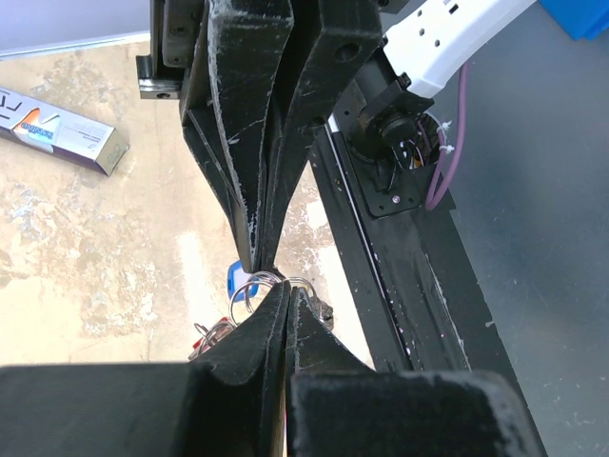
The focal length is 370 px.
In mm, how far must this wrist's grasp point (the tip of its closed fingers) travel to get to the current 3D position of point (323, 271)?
295

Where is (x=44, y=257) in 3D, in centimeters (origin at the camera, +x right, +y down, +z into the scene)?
(-30.1, 2.9, 41.5)

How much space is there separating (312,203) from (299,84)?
0.348 meters

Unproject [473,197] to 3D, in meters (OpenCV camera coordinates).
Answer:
(0.213, -0.044, 0.482)

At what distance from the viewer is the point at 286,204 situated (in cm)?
16.0

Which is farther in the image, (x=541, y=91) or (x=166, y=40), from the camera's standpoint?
(x=541, y=91)

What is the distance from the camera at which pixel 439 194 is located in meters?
0.463

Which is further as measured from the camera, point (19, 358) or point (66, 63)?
point (66, 63)

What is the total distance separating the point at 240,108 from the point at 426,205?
38.6 centimetres

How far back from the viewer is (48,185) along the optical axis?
44.1cm

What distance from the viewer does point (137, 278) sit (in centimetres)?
41.8

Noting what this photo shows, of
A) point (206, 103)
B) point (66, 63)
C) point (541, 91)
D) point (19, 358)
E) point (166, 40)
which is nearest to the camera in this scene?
point (166, 40)

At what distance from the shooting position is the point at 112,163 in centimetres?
44.8

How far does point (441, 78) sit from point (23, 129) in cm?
45.7

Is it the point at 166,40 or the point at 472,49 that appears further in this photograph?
the point at 472,49

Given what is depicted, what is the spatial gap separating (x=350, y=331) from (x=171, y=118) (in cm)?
35.4

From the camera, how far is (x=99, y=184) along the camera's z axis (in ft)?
1.470

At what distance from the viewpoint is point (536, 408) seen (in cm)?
40.7

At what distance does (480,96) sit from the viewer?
53.5 centimetres

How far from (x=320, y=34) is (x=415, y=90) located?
0.268m

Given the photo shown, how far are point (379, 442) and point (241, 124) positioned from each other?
11.7 cm

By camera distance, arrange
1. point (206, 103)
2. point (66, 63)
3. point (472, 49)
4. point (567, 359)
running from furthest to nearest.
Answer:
point (66, 63) → point (567, 359) → point (472, 49) → point (206, 103)

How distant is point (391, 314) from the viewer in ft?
1.422

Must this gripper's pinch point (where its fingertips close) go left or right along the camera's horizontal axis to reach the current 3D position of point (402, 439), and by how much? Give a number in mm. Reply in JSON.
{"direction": "right", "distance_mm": 16}

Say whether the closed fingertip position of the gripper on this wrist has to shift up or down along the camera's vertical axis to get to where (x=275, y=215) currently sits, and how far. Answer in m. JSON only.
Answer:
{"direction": "up", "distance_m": 0.031}

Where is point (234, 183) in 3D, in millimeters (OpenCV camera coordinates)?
(-30, -19, 148)

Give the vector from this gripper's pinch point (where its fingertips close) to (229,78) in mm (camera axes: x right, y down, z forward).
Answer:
(-16, -71, -36)
